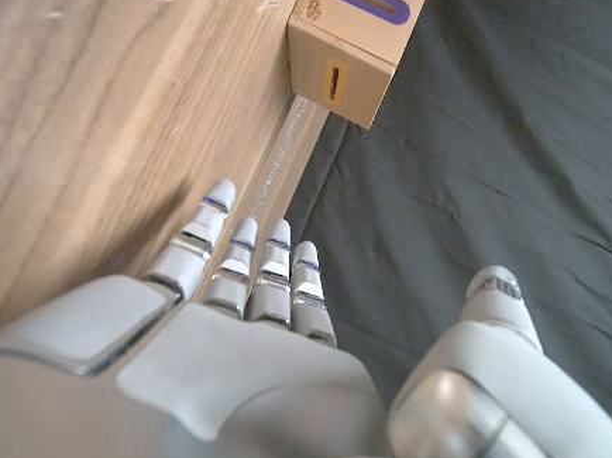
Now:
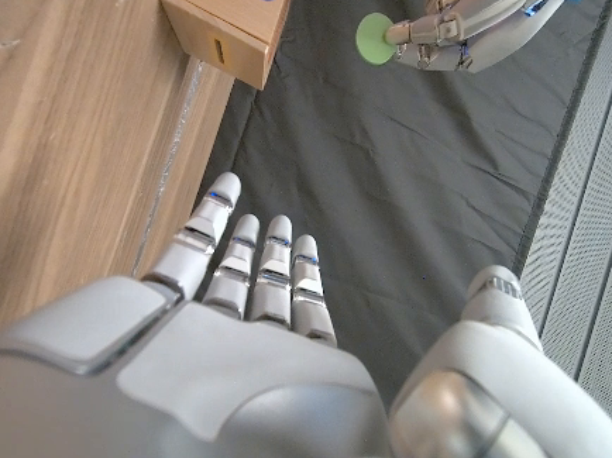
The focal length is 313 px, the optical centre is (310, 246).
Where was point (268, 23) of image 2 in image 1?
[397, 46]
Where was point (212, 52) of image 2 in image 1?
[324, 86]
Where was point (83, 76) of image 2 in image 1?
[215, 74]
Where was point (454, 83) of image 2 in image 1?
[549, 147]
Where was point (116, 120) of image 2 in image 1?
[230, 137]
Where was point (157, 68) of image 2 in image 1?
[270, 97]
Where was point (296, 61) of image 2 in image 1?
[378, 124]
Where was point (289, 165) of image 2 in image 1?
[366, 224]
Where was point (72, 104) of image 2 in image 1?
[200, 101]
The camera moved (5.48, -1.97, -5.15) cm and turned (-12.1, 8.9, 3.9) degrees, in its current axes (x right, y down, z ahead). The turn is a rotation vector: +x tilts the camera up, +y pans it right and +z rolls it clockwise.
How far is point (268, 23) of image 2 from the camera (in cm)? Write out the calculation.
Same point in image 1: (397, 46)
Lens distortion: small, but non-square pixels can throw off triangulation
Depth by eye ~ 26.1 cm
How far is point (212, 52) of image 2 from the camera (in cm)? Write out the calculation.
Same point in image 1: (324, 86)
Lens distortion: small, but non-square pixels can throw off triangulation
Depth by eye ~ 30.3 cm
